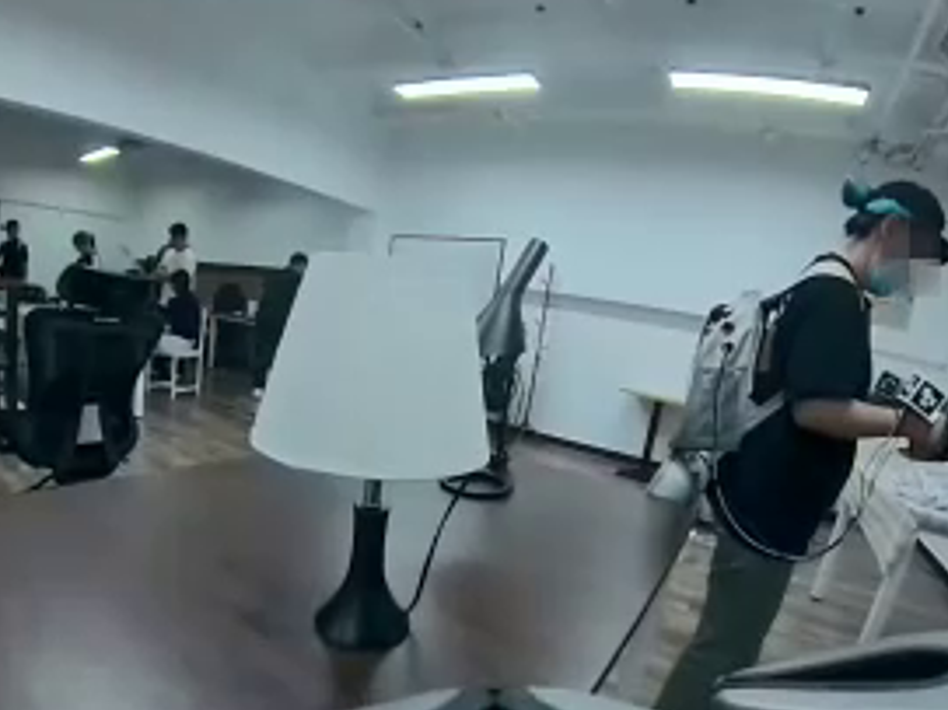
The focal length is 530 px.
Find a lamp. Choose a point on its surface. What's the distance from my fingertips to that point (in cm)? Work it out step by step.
Where the fingertips would meet: at (521, 669), depth: about 11.0 cm
Lamp: at (376, 368), depth: about 40.0 cm
Forward = object depth - fingertip depth = 40.0 - 11.0 = 29.0 cm
Right of the fingertips: about -9.2 cm
Down from the fingertips: about -9.9 cm
Total distance = sqrt(forward^2 + right^2 + down^2) = sqrt(29.0^2 + (-9.2)^2 + (-9.9)^2) = 32.0 cm
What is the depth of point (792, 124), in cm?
322.8
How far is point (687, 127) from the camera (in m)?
3.68
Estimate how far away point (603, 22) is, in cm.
290.9
